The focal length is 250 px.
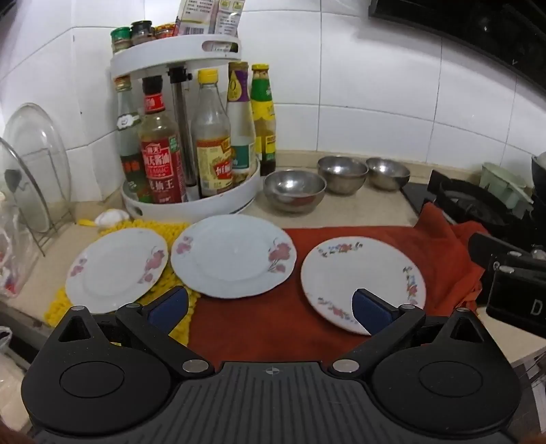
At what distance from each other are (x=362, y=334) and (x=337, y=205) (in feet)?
0.981

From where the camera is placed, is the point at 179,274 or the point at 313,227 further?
the point at 313,227

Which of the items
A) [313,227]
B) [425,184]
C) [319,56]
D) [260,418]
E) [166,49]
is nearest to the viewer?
[260,418]

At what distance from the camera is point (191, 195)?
20.02 inches

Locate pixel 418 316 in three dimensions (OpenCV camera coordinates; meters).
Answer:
(0.057, 0.033, 0.084)

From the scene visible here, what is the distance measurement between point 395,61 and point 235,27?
0.413 meters

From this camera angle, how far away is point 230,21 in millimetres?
302

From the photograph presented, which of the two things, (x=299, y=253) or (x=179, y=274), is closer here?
(x=179, y=274)

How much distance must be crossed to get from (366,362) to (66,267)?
1.619 feet

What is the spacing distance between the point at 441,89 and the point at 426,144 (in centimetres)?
17.2

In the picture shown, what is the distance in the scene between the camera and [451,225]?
1.225 feet

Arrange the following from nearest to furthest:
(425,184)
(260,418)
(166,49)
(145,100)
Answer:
(260,418) < (166,49) < (145,100) < (425,184)

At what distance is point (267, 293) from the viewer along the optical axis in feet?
1.039

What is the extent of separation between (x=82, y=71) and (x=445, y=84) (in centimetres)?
85.4

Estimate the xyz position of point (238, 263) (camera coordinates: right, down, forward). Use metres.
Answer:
(-0.048, 0.044, 0.354)

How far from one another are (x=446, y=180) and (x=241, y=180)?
17.94 inches

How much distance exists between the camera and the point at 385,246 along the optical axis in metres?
0.372

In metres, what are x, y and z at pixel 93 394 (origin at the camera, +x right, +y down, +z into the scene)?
(-0.043, 0.039, 0.040)

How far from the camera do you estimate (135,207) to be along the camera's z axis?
414 millimetres

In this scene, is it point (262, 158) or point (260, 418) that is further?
point (262, 158)

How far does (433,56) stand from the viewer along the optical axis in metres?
0.448

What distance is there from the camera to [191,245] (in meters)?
0.365

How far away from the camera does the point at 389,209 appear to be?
49.6cm
